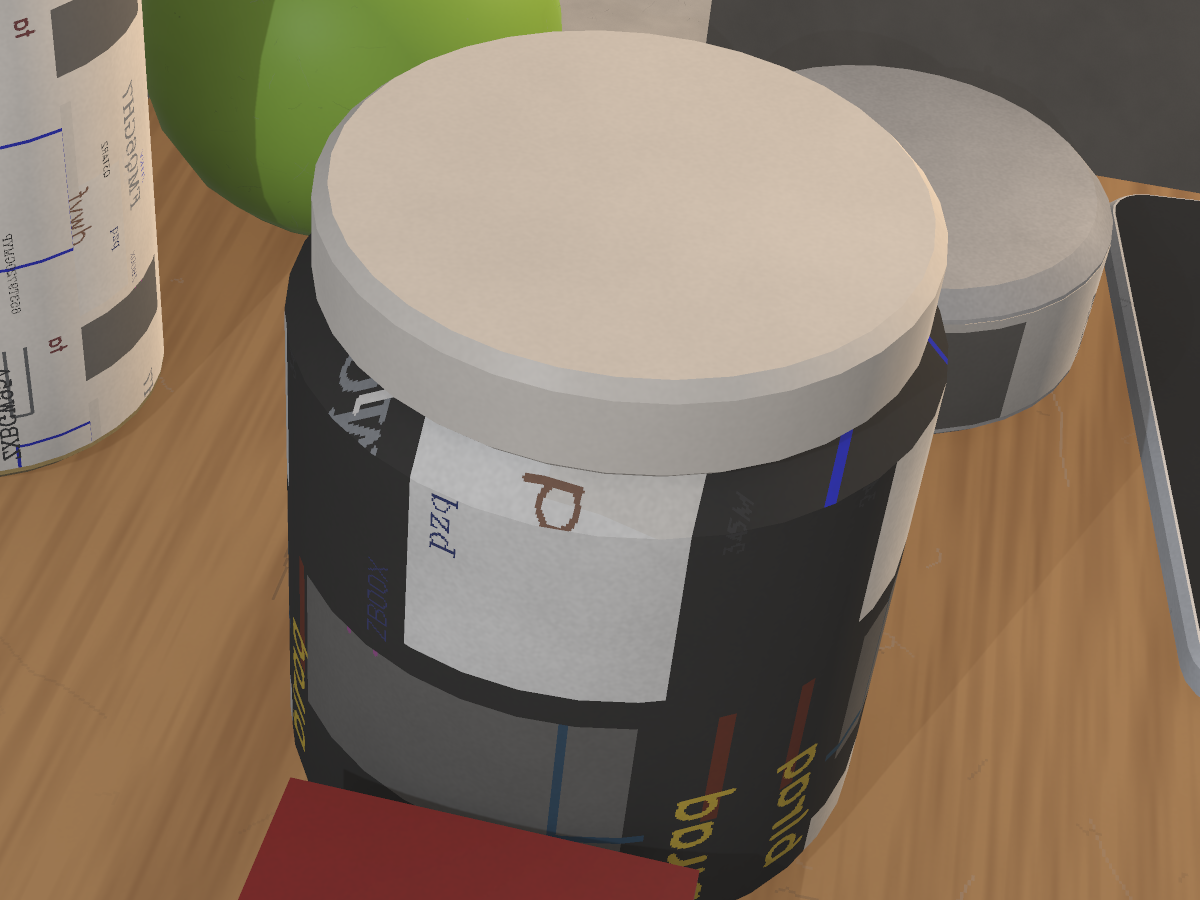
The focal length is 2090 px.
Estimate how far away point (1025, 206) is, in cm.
39.9
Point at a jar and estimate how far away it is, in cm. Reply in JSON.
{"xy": [606, 443], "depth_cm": 24.3}
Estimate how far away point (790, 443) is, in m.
0.250
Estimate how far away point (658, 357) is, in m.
0.243
